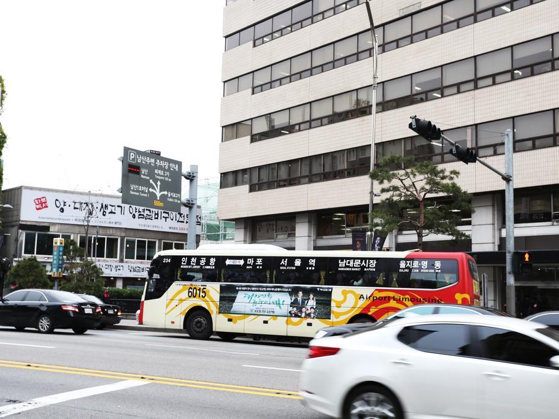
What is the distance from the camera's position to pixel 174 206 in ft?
96.4

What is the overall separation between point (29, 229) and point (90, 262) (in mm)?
19922

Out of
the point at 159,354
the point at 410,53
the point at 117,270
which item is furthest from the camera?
the point at 117,270

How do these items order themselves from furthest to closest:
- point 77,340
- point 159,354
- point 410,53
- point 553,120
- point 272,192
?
point 272,192
point 410,53
point 553,120
point 77,340
point 159,354

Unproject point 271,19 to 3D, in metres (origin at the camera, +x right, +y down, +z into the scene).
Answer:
(-0.52, -12.32, 42.19)

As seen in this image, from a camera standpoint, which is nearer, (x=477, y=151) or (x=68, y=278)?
(x=477, y=151)

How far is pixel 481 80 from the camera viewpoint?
30.7 meters

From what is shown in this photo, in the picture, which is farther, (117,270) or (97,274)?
(117,270)

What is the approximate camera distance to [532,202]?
29.1 meters

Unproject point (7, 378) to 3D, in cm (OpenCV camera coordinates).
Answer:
(-445, 276, 1061)

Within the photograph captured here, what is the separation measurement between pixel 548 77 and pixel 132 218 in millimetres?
43661

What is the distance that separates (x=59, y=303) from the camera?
2069cm

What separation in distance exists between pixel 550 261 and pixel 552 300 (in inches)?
134

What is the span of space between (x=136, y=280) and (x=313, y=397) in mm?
56599

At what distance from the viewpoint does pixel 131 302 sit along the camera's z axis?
34.4 m

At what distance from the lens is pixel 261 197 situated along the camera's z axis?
4125 cm

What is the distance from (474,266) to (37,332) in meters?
14.1

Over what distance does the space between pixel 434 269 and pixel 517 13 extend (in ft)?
52.6

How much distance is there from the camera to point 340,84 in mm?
36943

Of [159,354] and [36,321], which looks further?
[36,321]

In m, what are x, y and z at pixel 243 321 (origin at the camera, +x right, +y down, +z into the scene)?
(-1.18, 3.63, 21.09)

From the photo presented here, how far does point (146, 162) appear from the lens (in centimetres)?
2830

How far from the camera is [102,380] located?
10613 mm
